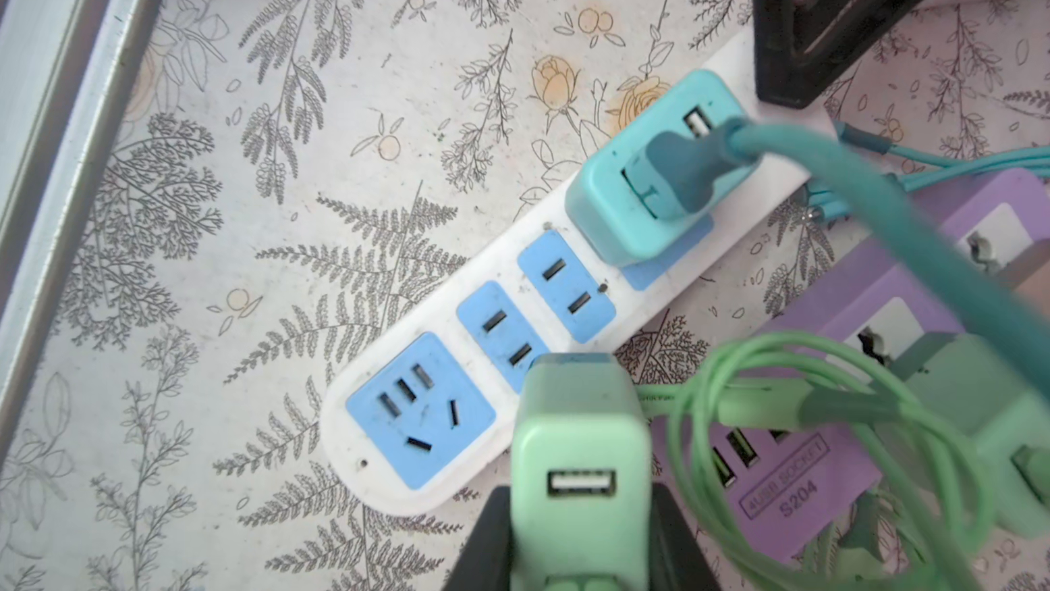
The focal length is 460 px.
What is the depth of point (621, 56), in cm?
17.6
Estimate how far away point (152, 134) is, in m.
0.162
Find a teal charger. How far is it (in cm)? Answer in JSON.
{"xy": [626, 233], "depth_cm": 11.2}
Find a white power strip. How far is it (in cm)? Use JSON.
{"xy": [482, 421], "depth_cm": 14.1}
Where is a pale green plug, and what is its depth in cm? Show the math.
Position in the image: (582, 441)
Edges: (511, 507), (650, 507)
Apparent size = 650 - 511 = 139 px
True size ~ 2.4 cm
Distance = focal length * true size / apparent size = 460 * 2.4 / 139 = 7.9 cm
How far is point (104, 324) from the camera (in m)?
0.159
